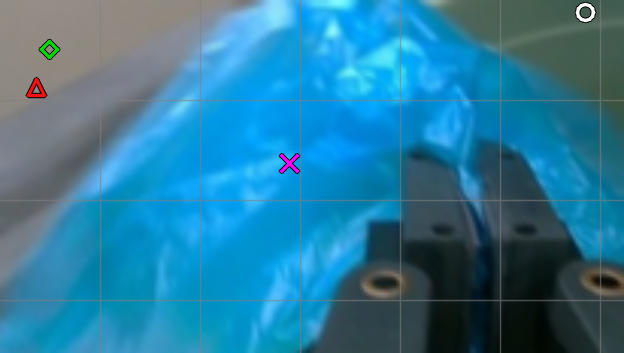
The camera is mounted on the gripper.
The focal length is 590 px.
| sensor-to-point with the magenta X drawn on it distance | 6.1 inches |
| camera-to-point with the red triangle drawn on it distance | 56.7 inches |
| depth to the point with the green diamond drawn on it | 55.6 inches |
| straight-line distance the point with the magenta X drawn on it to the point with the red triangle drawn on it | 56.5 inches |
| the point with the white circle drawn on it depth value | 8.7 inches |
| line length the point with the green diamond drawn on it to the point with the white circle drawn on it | 54.9 inches |
